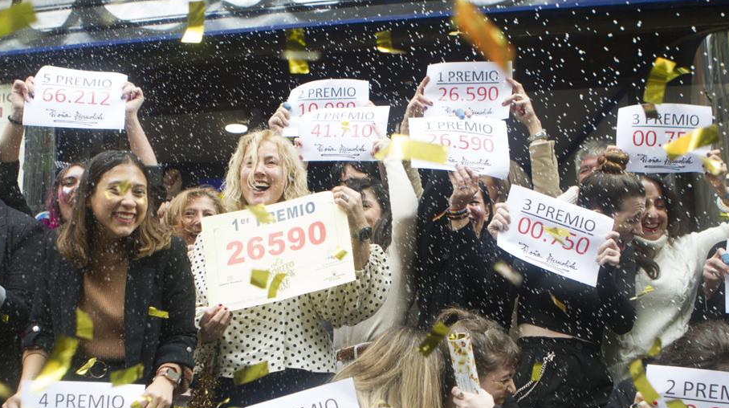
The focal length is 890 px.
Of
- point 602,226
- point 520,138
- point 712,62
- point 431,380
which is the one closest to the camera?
point 431,380

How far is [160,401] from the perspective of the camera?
2.73 metres

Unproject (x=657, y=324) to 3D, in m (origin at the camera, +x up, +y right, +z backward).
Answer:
(-0.47, 1.16, -3.55)

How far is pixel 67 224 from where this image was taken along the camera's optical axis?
2.98 metres

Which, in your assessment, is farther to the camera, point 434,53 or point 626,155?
point 434,53

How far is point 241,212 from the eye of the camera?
121 inches

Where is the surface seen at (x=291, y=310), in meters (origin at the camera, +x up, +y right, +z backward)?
(-0.37, -0.26, -3.14)

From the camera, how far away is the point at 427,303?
352cm

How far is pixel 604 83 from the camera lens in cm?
670

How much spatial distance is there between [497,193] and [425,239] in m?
0.40

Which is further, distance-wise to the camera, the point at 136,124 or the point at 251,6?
the point at 251,6

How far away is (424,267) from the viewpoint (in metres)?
3.57

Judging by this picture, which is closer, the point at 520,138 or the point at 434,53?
the point at 434,53

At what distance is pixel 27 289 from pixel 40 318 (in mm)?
373

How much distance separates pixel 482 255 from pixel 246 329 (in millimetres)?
951

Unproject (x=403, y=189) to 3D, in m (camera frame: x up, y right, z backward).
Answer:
(0.06, 0.16, -3.76)

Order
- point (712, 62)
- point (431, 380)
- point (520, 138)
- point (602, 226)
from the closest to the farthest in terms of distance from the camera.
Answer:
point (431, 380) < point (602, 226) < point (712, 62) < point (520, 138)

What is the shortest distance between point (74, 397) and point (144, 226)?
597 mm

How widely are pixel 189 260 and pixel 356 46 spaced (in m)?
3.04

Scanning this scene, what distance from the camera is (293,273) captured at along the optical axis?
2.98 metres

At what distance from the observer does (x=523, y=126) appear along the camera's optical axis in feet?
22.2

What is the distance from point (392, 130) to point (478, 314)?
4.06 m

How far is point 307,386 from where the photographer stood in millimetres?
2994
